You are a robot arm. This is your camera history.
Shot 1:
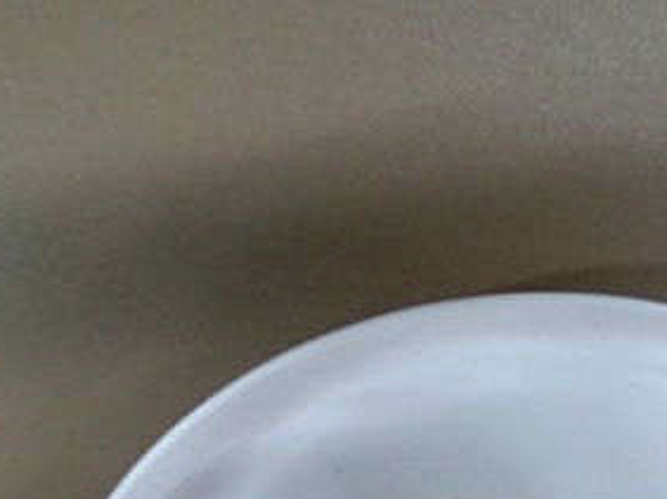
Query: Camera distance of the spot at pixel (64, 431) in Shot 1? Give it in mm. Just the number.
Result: 175
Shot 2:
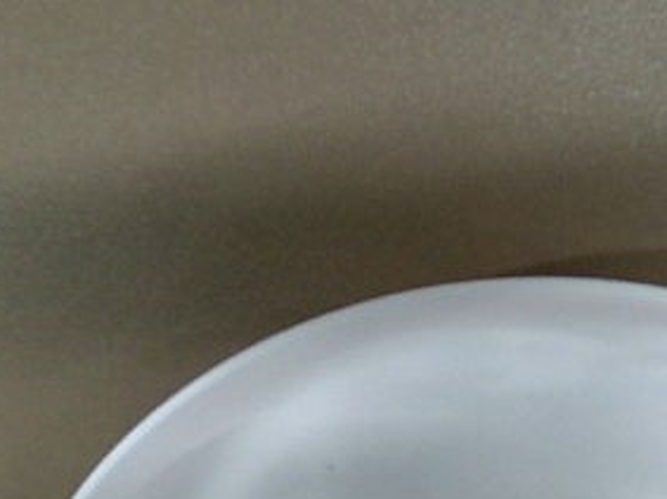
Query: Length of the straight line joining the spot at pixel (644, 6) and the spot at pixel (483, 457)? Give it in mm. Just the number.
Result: 73
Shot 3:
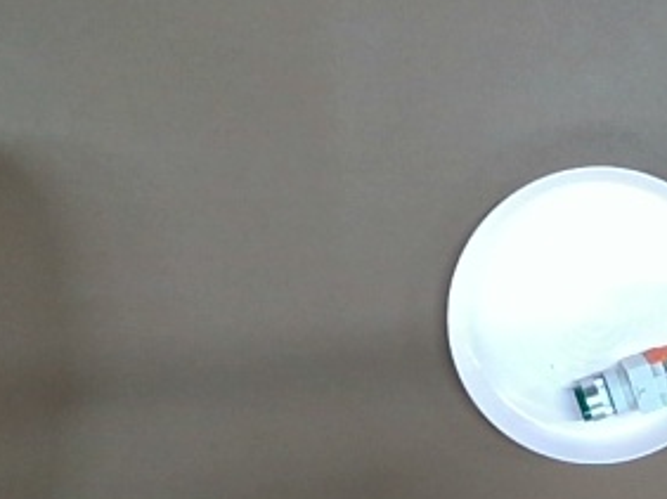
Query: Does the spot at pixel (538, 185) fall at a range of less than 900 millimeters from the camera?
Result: yes
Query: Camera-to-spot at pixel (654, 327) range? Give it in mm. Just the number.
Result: 554
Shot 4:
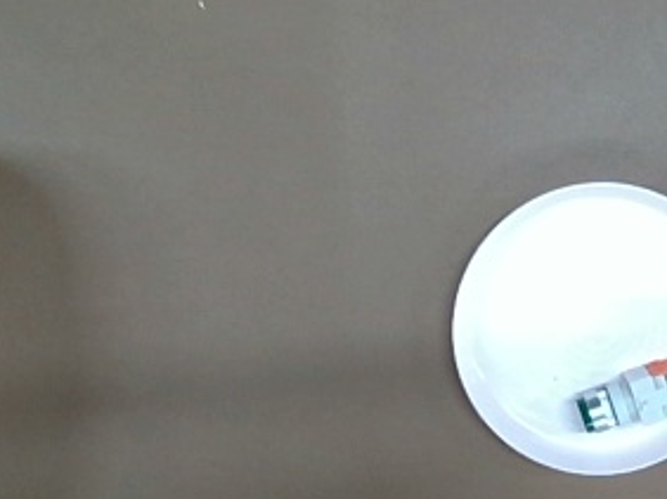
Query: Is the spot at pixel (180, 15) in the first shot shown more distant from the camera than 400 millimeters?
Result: no
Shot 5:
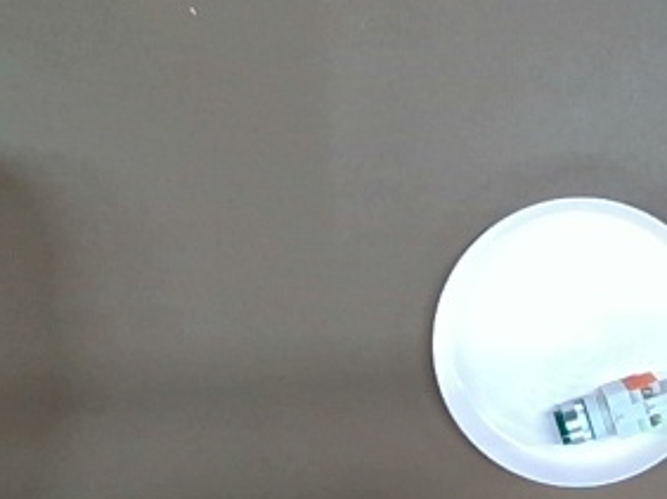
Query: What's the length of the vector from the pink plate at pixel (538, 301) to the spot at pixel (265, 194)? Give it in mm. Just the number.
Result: 188
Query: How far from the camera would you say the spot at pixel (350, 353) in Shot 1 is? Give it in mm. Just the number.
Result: 153
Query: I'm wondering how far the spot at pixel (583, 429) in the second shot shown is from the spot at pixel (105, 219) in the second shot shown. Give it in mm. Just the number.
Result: 84
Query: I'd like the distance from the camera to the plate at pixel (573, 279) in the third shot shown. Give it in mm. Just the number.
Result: 562
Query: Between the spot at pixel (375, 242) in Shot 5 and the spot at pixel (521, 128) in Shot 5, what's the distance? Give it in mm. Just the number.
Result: 118
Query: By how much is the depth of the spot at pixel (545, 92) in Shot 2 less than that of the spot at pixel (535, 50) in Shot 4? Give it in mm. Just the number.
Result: 436
